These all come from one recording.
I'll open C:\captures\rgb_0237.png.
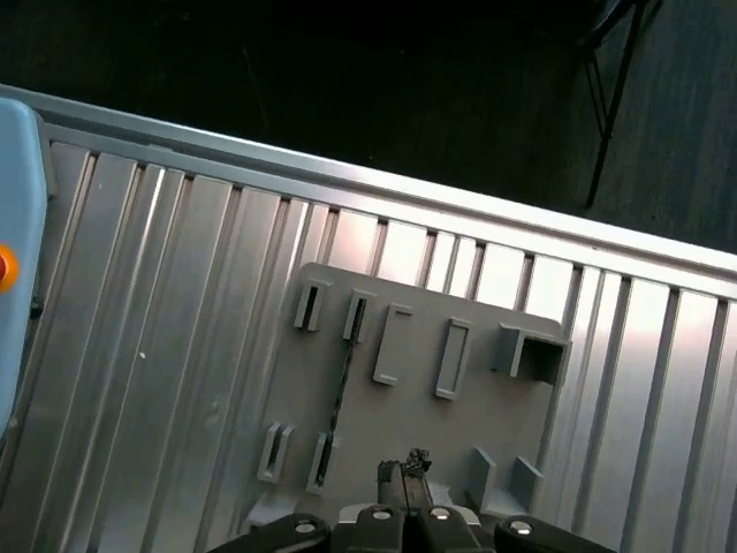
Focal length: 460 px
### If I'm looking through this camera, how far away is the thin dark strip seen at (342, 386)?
33.6 centimeters.

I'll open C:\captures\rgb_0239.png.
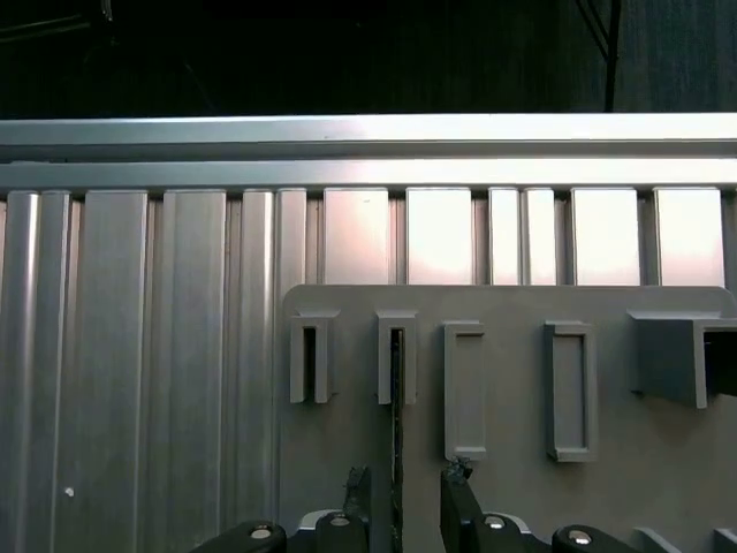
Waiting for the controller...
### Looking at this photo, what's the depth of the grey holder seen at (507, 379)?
20.7 centimeters.

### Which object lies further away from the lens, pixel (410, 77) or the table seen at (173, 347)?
Pixel (410, 77).

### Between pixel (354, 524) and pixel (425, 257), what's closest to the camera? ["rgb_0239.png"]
Pixel (354, 524).

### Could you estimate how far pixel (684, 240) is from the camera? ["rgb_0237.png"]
119.0 centimeters.

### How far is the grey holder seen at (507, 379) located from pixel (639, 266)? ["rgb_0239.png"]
8.4 centimeters.

